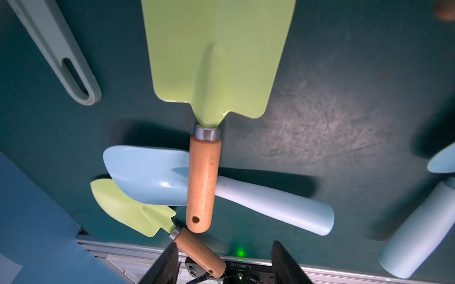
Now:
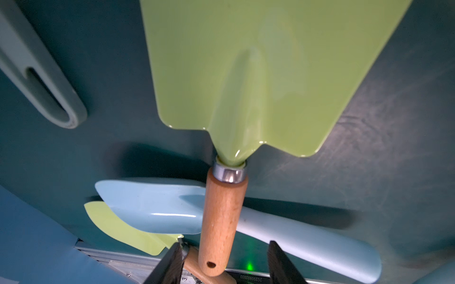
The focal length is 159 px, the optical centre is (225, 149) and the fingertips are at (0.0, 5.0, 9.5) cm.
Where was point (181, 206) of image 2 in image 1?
[172, 175]
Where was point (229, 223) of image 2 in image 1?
[208, 176]
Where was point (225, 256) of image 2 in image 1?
[207, 211]
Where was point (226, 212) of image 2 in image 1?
[204, 167]
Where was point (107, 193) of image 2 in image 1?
[113, 161]
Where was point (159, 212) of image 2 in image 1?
[154, 180]
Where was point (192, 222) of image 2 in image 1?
[181, 190]
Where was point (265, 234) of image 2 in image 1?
[241, 196]
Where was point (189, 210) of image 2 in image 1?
[178, 181]
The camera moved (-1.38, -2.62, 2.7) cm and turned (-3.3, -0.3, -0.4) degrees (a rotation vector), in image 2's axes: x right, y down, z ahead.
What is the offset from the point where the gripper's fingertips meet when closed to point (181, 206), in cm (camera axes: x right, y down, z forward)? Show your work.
Same point in image 1: (172, 175)
Lens distortion: small
Without the rotation = (172, 175) rotated by (3.3, 0.3, 0.4) degrees = (173, 165)
Parallax in y = 165 - 206 = -41 px
Pixels from centre = 165 - 149 = 16 px
Depth = (focal length * move down - pixels from centre * move ahead) / parallax = (159 * (-2.62) - 16 * 2.7) / (-41) = (-416.58 - 43.2) / (-41) = -459.78 / (-41) = 11.2 cm
Right of the camera: about -3.0 cm
Down from the camera: about 3.7 cm
From the fingertips = (right, down, depth) - fingertips = (-3.0, 3.7, 11.2) - (0.0, 5.0, 9.5) = (-3.0, -1.3, 1.7) cm
Between the fingers? no
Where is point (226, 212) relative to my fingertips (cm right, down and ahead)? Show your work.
Same point in image 1: (204, 167)
Lens distortion: small
Without the rotation = (204, 167) rotated by (3.3, 0.3, 0.4) degrees = (205, 158)
Parallax in y = 158 - 212 = -54 px
Pixels from centre = 158 - 149 = 9 px
Depth = (focal length * move down - pixels from centre * move ahead) / parallax = (159 * (-2.62) - 9 * 2.7) / (-54) = (-416.58 - 24.3) / (-54) = -440.88 / (-54) = 8.2 cm
Right of the camera: about 0.1 cm
Down from the camera: about 3.0 cm
From the fingertips = (right, down, depth) - fingertips = (0.1, 3.0, 8.2) - (0.0, 5.0, 9.5) = (0.1, -2.0, -1.3) cm
Between the fingers? no
